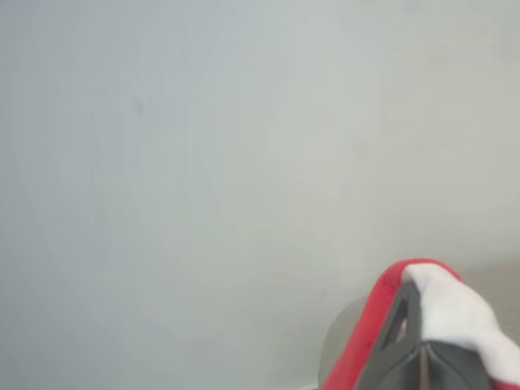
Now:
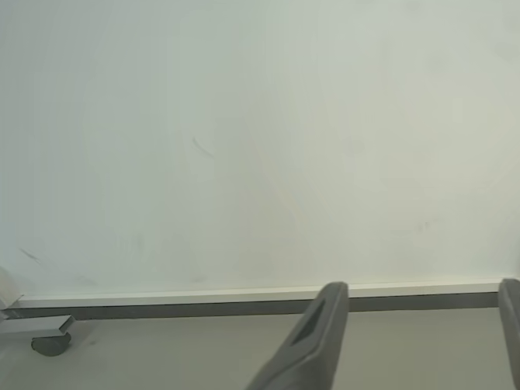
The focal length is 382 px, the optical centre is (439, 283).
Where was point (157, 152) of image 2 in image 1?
out of view
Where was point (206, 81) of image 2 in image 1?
out of view
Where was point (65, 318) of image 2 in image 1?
out of view
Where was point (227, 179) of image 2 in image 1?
out of view
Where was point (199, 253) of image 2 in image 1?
out of view
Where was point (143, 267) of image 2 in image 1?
out of view
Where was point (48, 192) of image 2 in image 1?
out of view
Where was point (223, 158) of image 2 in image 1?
out of view
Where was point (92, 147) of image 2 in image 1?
out of view
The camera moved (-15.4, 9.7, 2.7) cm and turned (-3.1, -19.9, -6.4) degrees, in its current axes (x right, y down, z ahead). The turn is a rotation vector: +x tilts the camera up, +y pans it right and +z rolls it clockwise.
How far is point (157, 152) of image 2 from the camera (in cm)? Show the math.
Match in image 1: out of view, so can't triangulate
Depth: about 62.4 cm
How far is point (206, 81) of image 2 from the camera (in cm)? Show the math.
Match in image 1: out of view, so can't triangulate
Depth: about 55.9 cm
